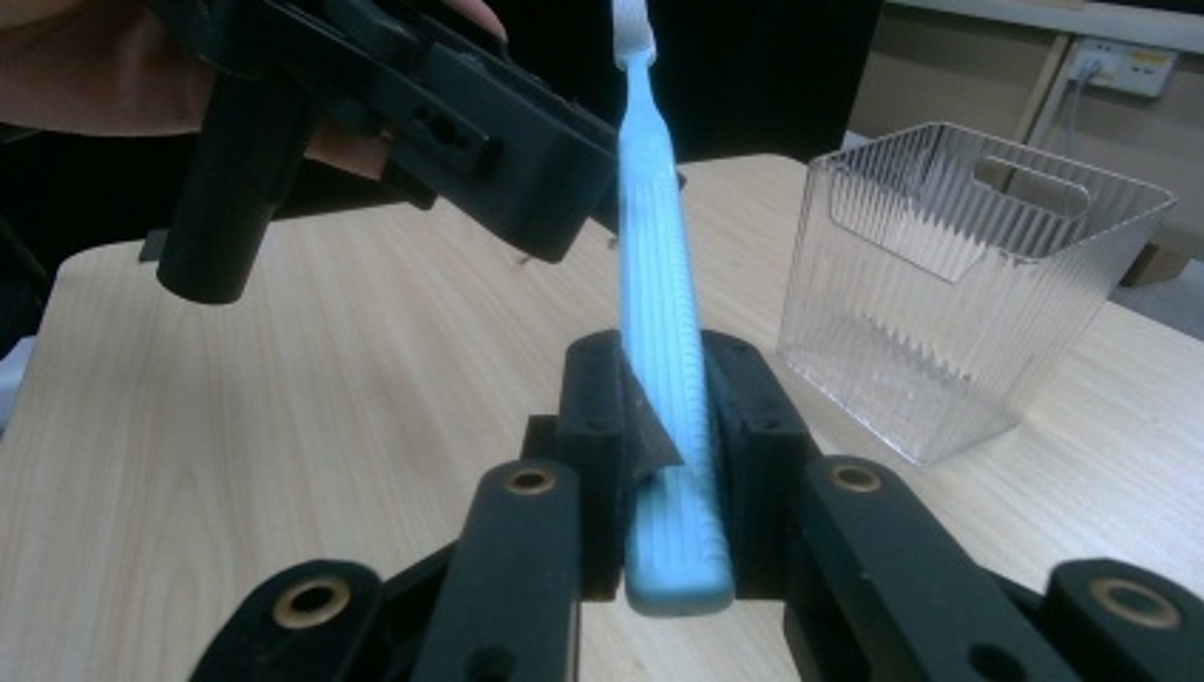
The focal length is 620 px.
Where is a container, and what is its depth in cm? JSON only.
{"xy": [938, 188], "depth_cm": 31.4}
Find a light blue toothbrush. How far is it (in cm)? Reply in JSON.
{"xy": [665, 362], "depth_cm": 8.0}
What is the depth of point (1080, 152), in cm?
141.4
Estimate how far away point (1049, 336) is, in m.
0.25
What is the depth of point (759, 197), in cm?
52.1
